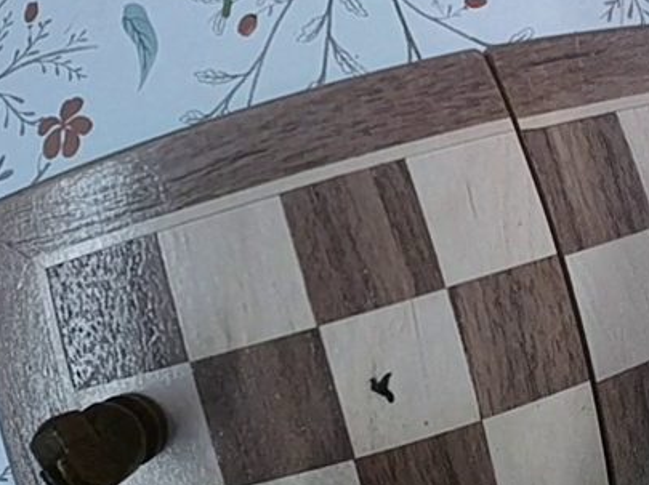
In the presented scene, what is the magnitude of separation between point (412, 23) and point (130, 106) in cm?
8.8

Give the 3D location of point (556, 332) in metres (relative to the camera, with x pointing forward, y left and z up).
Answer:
(0.117, -0.054, -0.020)

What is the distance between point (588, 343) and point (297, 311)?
0.069 metres

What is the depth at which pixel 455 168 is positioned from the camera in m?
0.123

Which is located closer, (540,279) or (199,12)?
(540,279)

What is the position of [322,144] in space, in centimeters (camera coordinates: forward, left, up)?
(12.4, 0.0, 2.2)

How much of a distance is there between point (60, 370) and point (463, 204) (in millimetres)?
102

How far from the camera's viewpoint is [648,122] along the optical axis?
126 mm

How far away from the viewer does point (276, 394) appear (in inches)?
4.55

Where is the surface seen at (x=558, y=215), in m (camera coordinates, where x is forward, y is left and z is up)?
(0.121, -0.055, 0.007)

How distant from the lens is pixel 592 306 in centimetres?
11.8

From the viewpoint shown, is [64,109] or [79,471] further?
[64,109]

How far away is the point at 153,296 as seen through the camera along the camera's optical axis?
0.390 feet

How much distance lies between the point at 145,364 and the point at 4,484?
7.5cm

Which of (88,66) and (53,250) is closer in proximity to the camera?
(53,250)

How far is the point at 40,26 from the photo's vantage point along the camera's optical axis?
15.8 centimetres

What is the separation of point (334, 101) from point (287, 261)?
0.128ft

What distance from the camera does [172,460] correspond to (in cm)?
11.3

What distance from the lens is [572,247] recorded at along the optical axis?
0.120 meters

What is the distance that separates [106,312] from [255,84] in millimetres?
78

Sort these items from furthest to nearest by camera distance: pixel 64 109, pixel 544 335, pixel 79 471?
1. pixel 64 109
2. pixel 544 335
3. pixel 79 471

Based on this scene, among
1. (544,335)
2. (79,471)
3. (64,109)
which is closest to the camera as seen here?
(79,471)

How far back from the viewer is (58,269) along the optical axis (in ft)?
0.394
